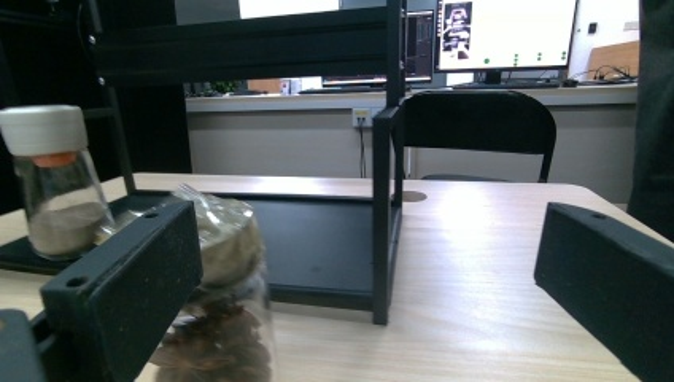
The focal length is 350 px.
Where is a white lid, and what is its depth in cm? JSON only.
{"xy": [43, 131], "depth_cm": 30.0}
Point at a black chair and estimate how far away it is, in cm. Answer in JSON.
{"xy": [477, 132], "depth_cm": 104.5}
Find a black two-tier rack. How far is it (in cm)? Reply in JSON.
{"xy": [318, 231], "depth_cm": 37.2}
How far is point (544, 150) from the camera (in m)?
0.979
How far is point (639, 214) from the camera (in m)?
1.206
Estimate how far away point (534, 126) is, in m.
0.957
